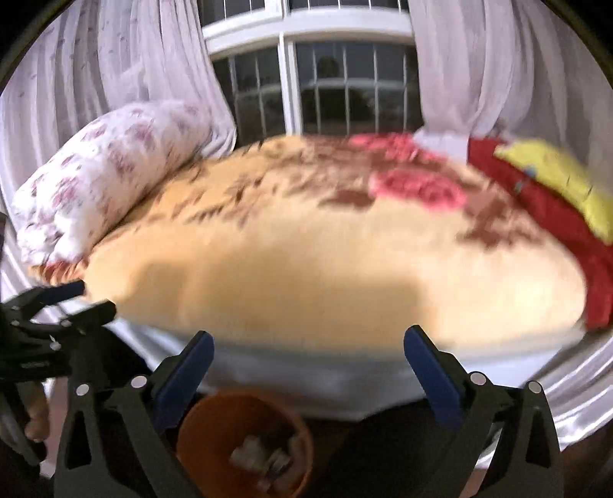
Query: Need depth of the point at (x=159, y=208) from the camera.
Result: In this image, the depth of the point at (x=159, y=208) is roughly 45.7 cm.
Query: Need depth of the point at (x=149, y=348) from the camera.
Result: In this image, the depth of the point at (x=149, y=348) is roughly 40.7 cm.
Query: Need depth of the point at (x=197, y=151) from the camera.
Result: In this image, the depth of the point at (x=197, y=151) is roughly 69.8 cm.
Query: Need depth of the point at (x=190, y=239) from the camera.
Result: In this image, the depth of the point at (x=190, y=239) is roughly 30.6 cm.
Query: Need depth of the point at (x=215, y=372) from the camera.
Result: In this image, the depth of the point at (x=215, y=372) is roughly 39.8 cm.
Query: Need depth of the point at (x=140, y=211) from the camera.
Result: In this image, the depth of the point at (x=140, y=211) is roughly 46.9 cm.
